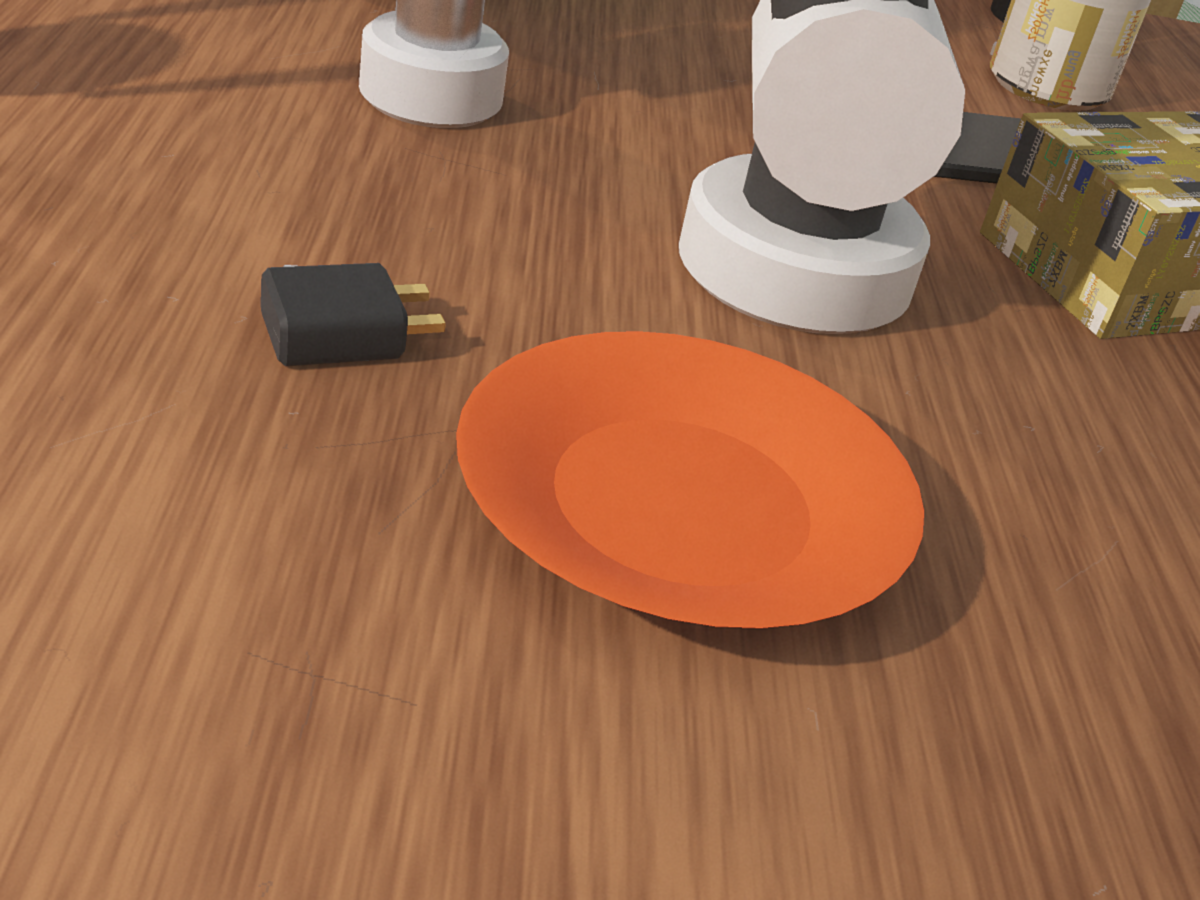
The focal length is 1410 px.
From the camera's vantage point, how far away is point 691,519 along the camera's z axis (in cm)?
47.3

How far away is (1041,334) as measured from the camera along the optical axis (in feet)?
2.054

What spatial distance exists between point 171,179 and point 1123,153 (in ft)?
1.390

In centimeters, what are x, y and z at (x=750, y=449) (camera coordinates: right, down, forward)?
(5.5, 0.0, 51.1)

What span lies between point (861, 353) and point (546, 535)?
0.204 meters

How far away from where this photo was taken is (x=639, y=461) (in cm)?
49.4

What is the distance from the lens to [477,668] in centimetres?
40.8

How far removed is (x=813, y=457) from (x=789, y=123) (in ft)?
0.444

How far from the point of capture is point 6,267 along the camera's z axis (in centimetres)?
53.3

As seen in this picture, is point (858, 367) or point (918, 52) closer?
point (918, 52)

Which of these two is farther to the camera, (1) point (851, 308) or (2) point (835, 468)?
(1) point (851, 308)

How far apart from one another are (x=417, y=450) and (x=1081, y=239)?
0.331 metres

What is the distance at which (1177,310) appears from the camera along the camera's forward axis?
63.9 centimetres

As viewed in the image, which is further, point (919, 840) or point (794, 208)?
point (794, 208)

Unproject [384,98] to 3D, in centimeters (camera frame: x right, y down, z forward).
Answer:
(-10.5, -17.1, 68.6)

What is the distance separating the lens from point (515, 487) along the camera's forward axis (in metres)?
0.458

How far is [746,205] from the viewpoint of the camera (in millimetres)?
600

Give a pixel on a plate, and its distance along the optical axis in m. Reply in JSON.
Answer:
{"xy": [690, 479], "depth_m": 0.490}
